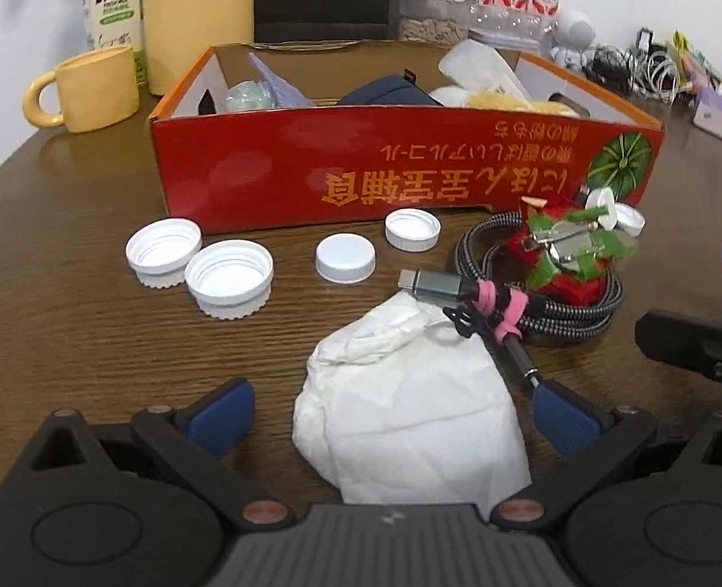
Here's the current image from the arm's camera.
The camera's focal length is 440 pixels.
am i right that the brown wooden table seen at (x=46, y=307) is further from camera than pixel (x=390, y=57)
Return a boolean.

False

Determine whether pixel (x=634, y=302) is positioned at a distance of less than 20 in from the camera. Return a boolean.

True

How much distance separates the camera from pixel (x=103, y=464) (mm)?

70 mm.

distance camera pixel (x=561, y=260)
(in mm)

190 mm.

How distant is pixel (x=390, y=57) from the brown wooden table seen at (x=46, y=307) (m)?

0.374 m.

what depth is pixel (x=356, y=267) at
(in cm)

21.1 cm.

